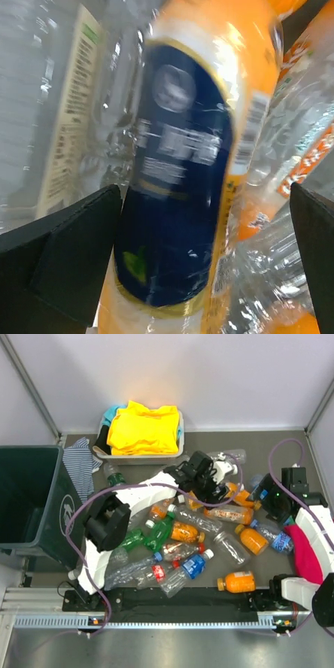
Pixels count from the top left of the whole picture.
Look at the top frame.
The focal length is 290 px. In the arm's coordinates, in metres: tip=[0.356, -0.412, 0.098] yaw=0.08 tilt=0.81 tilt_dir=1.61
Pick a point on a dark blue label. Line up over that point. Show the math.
Dark blue label: at (184, 161)
Going straight down, the gripper lands at: (204, 191)
Gap right in the image ≈ -0.009 m
Gap up in the image ≈ 0.019 m
Image right, in the arm's axes = (cos(yaw), sin(yaw)) = (cos(0.08), sin(0.08)) = (0.997, 0.080)
Image up, in the arm's axes = (-sin(yaw), cos(yaw)) = (-0.080, 0.997)
Move = gap right · image right + gap up · image up = -0.009 · (0.997, 0.080) + 0.019 · (-0.080, 0.997) = (-0.010, 0.018) m
Goal = tip + move = (0.356, -0.412) + (-0.010, 0.018) = (0.346, -0.394) m
Distance to move = √((-0.010)² + 0.018²) = 0.021 m
Lined up to begin with (within 0.02 m)? 0.021 ≥ 0.02, so no
